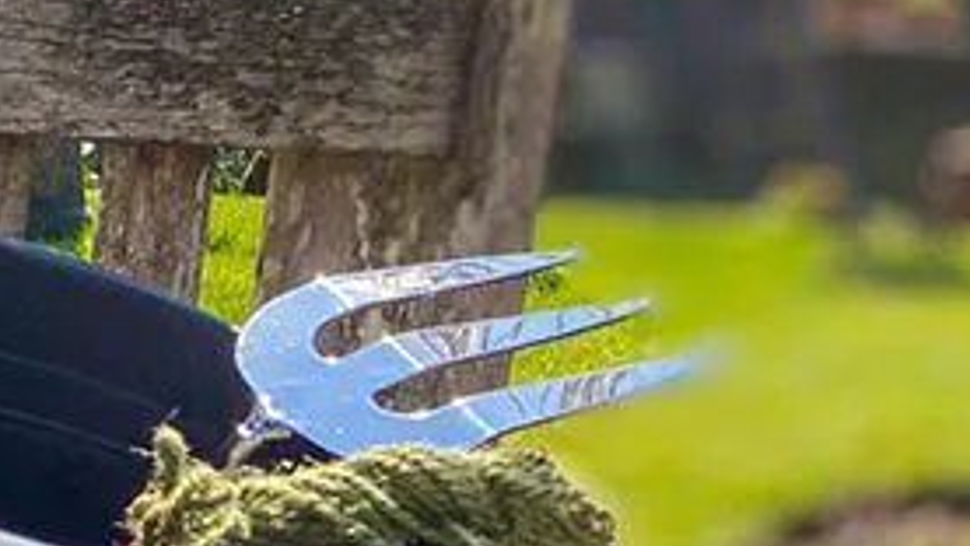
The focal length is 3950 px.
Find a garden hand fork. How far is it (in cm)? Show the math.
Location: (425, 351)
Endpoints: (243, 372), (691, 362)
Size in pixels = sqrt((691 - 243)^2 + (372 - 362)^2) = 448 px
Actual size: about 12.1 cm
Depth = focal length * actual size / size in pixels = 3950 * 12.1 / 448 = 106.7 cm
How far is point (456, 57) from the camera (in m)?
1.439
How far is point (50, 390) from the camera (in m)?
1.122
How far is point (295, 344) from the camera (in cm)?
107.5
